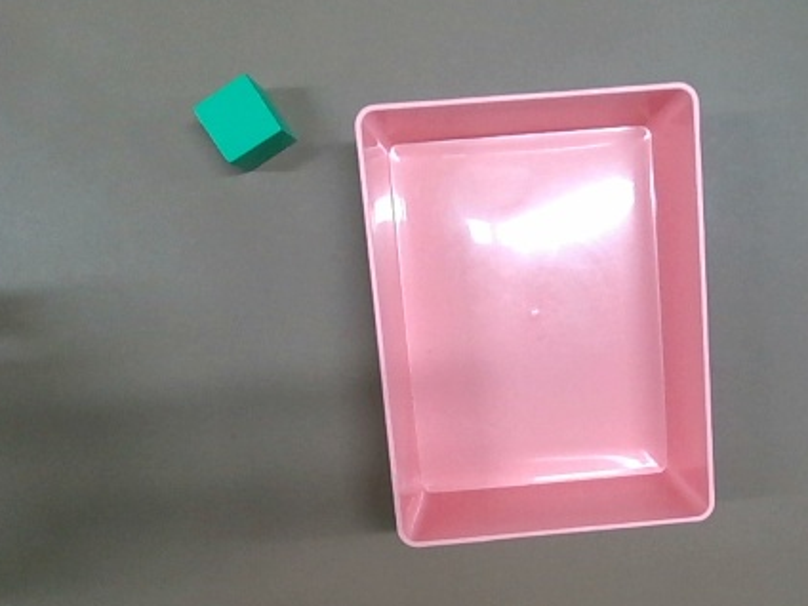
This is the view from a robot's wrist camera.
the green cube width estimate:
5.3 cm
